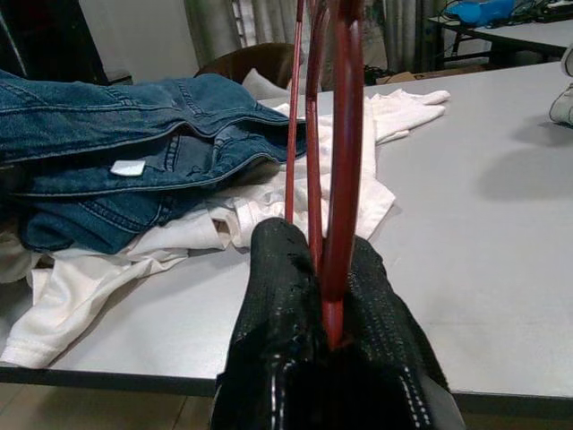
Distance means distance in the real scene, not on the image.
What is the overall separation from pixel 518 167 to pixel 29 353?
1.414 feet

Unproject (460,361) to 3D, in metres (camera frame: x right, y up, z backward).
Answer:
(0.090, -0.077, -0.186)

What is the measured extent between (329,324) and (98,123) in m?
0.296

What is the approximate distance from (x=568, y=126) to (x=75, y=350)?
1.774 feet

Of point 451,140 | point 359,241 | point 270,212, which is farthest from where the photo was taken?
point 451,140

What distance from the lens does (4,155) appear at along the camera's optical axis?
0.245m

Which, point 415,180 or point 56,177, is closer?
point 56,177

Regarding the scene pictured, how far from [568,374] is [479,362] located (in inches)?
1.49

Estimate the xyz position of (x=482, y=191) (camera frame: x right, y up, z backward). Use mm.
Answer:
(178, 19, -327)

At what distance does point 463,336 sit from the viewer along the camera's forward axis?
0.198 m

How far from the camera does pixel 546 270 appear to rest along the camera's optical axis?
0.230 metres

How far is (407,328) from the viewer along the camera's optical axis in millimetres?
61

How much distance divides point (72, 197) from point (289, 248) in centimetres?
25.2

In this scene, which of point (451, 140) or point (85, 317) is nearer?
point (85, 317)

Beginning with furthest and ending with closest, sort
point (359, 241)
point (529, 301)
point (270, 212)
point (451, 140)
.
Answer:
point (451, 140)
point (270, 212)
point (529, 301)
point (359, 241)

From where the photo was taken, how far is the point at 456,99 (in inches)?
22.91

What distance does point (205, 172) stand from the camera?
0.314 meters

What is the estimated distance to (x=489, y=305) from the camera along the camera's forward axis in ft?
0.699

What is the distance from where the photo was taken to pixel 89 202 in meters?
0.273

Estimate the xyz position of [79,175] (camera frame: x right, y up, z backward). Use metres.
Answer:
(-0.158, 0.029, -0.274)

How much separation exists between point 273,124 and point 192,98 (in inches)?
3.63

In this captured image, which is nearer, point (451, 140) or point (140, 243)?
point (140, 243)

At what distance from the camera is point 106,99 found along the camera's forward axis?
1.012 ft
